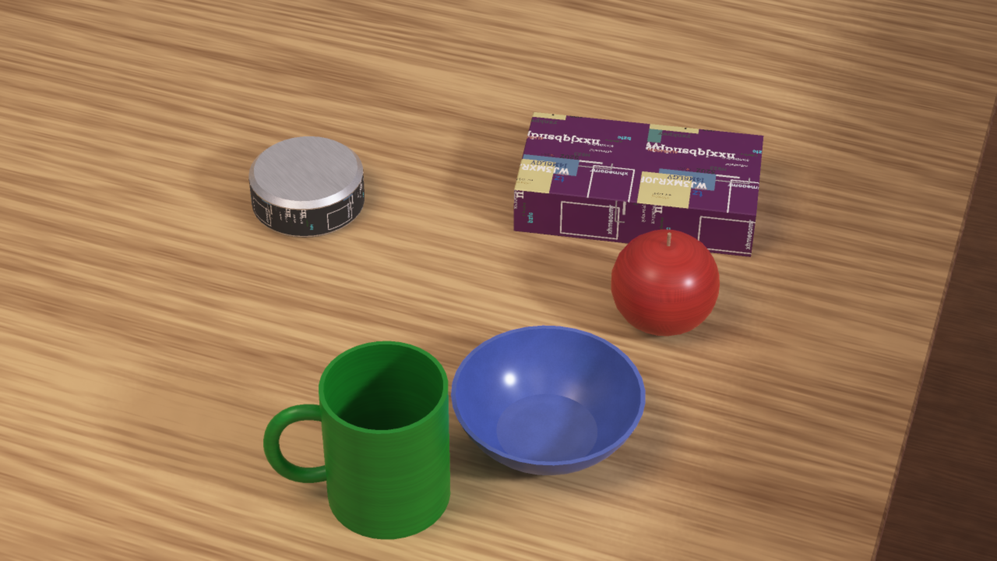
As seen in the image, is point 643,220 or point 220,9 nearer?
point 643,220

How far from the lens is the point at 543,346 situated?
123.5cm

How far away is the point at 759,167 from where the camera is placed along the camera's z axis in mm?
1357

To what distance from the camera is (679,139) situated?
1.381 metres

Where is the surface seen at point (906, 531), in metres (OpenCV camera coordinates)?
(0.434, 0.267, 1.952)

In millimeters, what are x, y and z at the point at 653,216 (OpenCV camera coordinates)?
(113, -46, 1334)

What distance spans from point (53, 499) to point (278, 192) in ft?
0.968

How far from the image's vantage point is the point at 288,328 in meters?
1.287

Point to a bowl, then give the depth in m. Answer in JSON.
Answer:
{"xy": [547, 399], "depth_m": 1.232}

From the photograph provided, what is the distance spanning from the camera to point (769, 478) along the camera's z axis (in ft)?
3.890

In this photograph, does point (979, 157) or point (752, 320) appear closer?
point (752, 320)

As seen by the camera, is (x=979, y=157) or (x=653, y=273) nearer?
(x=653, y=273)

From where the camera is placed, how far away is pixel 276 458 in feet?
3.723

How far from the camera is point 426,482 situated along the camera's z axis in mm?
1125

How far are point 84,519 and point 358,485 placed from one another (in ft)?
0.600

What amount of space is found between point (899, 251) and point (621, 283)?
0.768ft

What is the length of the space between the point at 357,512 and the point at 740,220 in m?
0.372

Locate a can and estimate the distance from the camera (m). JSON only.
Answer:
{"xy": [307, 186], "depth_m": 1.348}

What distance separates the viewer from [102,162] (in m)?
1.424
